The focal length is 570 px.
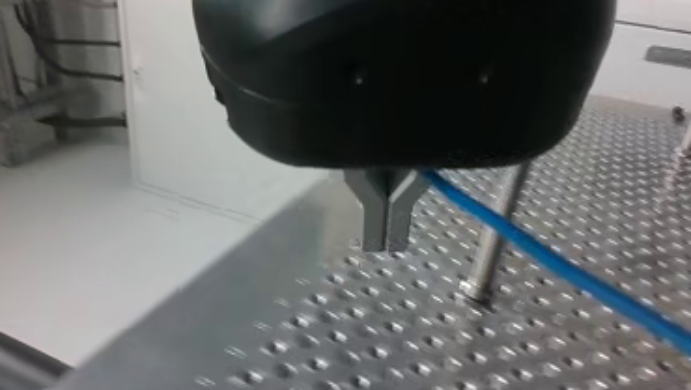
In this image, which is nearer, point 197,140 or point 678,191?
point 678,191

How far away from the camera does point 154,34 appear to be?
4.878 feet

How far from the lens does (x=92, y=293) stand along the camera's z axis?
1.280m

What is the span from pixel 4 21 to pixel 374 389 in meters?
1.818

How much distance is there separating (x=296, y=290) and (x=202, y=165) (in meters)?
1.377

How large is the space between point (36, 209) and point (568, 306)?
1605 millimetres

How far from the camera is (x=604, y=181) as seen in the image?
1.466 feet

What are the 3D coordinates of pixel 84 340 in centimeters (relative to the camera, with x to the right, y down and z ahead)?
(-53.3, 29.8, 115.5)

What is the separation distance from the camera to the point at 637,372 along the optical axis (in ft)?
0.849

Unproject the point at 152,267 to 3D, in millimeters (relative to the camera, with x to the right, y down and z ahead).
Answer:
(-474, 179, 1387)

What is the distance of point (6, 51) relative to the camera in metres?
1.661

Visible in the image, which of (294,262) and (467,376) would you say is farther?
(294,262)

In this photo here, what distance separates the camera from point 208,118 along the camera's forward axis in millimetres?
1525

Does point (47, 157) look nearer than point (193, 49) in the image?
No

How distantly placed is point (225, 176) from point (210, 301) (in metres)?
1.349

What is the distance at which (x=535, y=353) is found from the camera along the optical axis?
26.0 centimetres

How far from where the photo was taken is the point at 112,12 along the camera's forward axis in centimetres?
178.8
